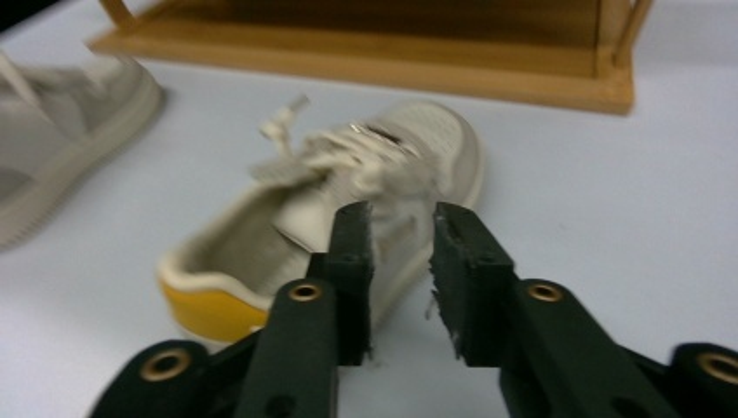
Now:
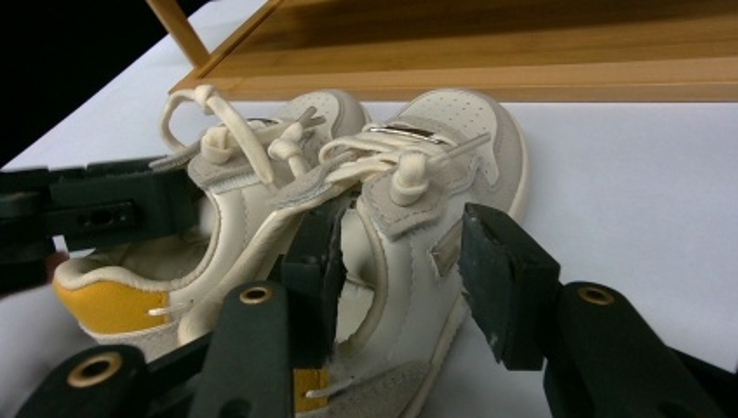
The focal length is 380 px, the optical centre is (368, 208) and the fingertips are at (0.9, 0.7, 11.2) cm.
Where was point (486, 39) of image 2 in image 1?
[358, 36]
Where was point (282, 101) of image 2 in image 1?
[193, 67]
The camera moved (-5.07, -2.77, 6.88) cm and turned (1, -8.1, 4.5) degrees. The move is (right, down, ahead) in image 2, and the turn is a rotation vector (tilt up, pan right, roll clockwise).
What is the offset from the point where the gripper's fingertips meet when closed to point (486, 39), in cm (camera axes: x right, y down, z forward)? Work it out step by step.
Same point in image 1: (358, 36)
Lens distortion: small
Without the rotation = (358, 36) rotated by (-1, 8.1, -4.5) degrees = (399, 42)
Parallax in x = 399 − 486 = -87 px
Pixels from centre = 399 − 368 = 31 px
Depth = (focal length × move right − pixels from centre × move ahead) ÷ parallax = (380 × (-5.07) − 31 × 6.88) ÷ (-87) = (-1926.6 − 213.28) ÷ (-87) = -2139.88 ÷ (-87) = 24.6 cm
Right of the camera ≈ 7.7 cm
Down from the camera ≈ -11.1 cm
From the fingertips = (right, down, depth) − fingertips = (7.7, -11.1, 24.6) − (0.9, 0.7, 11.2) = (6.8, -11.8, 13.4) cm
Is that point where the fingertips would close? no
